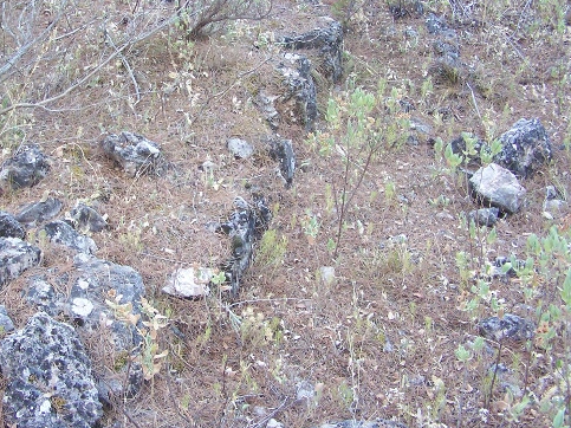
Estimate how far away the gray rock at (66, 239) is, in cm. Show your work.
Edges: (44, 225), (96, 251)
True span ≈ 28.8 cm
Span in pixels = √((96 - 44)² + (251 - 225)²) = 58 px
Focal length ≈ 680 px
Depth = focal length · true span / span in pixels = 680 · 28.8 / 58 = 337.7 cm
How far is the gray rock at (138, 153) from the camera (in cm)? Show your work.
Edges: (102, 139), (166, 169)
True span ≈ 42.1 cm
Span in pixels = √((166 - 102)² + (169 - 139)²) = 71 px
Depth = focal length · true span / span in pixels = 680 · 42.1 / 71 = 403.2 cm
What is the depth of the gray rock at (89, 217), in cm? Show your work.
Edges: (77, 202), (105, 229)
True span ≈ 20.1 cm
Span in pixels = √((105 - 77)² + (229 - 202)²) = 39 px
Depth = focal length · true span / span in pixels = 680 · 20.1 / 39 = 350.5 cm
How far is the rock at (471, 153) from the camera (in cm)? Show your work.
Edges: (467, 133), (467, 168)
True span ≈ 25.5 cm
Span in pixels = 168 - 133 = 35 px
Depth = focal length · true span / span in pixels = 680 · 25.5 / 35 = 495.4 cm
